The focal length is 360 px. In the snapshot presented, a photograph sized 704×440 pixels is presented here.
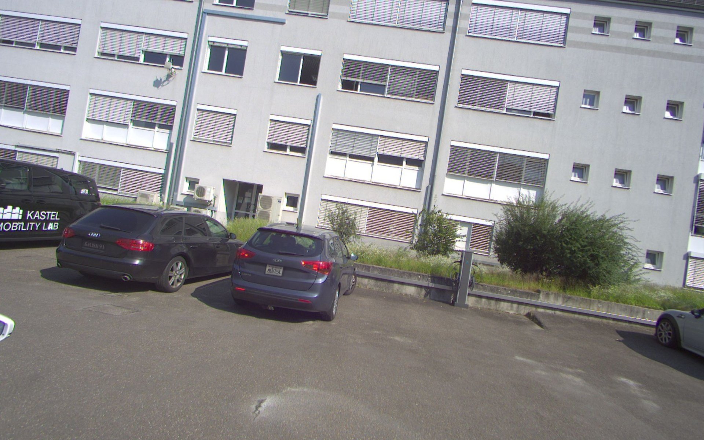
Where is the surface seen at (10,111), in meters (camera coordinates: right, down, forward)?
(-16.39, -5.43, 17.25)

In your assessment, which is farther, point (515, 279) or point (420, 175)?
point (420, 175)

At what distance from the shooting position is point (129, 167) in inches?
656

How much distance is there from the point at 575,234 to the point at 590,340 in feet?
11.6

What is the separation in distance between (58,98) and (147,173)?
978cm

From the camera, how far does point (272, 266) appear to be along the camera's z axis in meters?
5.44

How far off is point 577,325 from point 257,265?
26.2 feet

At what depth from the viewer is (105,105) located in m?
16.9

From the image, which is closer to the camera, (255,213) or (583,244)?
(583,244)

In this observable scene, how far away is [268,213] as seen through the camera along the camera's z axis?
15.6 meters

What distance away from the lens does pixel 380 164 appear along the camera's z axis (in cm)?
1600

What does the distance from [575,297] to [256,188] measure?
14074mm

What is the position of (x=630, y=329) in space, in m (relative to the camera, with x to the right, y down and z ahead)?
(7.14, 2.47, 9.33)

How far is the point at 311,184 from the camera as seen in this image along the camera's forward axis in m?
16.0

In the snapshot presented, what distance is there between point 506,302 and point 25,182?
1189cm

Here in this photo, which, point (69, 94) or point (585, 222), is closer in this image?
point (585, 222)

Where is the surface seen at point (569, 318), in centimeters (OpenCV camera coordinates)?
(575, 227, 963)

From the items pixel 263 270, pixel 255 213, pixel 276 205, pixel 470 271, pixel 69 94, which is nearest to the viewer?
pixel 263 270

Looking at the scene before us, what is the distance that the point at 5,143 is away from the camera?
17.0 meters

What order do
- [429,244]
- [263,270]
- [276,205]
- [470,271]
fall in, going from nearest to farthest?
[263,270] < [470,271] < [429,244] < [276,205]

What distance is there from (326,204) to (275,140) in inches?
143

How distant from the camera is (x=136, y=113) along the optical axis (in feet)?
55.3

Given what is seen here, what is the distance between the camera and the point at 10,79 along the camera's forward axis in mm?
17114
